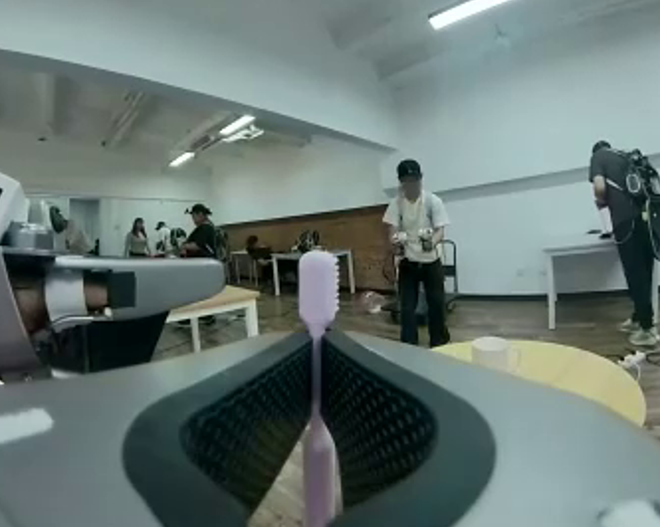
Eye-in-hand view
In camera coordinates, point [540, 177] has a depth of 2.77 m.
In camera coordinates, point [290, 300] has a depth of 4.38 m.
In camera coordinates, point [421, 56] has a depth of 2.87 m.
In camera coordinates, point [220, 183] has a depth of 6.73 m.
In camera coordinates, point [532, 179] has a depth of 2.83 m.
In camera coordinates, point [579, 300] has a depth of 2.70 m.
